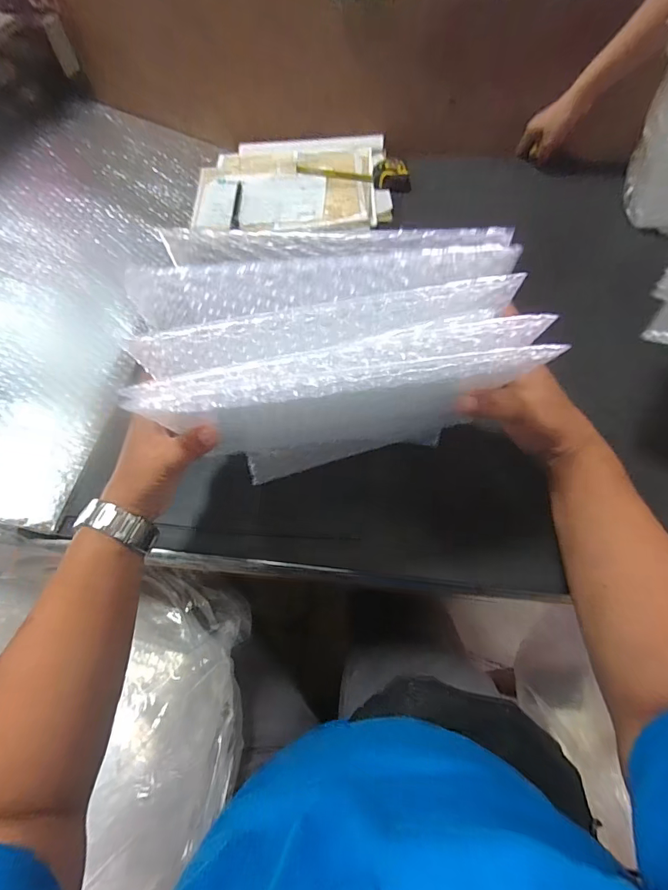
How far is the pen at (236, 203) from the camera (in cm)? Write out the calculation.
Edges: (238, 181), (234, 230)
Physical size across the view ≈ 8.7 cm
Size in pixels = √((238 - 234)² + (230 - 181)²) = 49 px
Focal length ≈ 420 px
Distance = focal length · physical size / size in pixels = 420 · 8.7 / 49 = 74.6 cm
